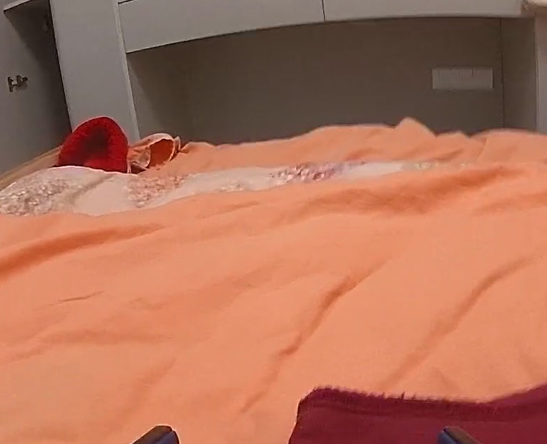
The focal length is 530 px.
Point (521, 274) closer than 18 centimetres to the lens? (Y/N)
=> N
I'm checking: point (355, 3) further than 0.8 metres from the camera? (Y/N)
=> Y
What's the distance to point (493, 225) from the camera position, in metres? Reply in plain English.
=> In camera coordinates, point (493, 225) has a depth of 0.40 metres.
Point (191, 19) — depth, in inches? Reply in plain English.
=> The distance between the lens and point (191, 19) is 67 inches.
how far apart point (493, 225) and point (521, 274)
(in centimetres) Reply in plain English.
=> The straight-line distance between point (493, 225) and point (521, 274) is 8 centimetres.
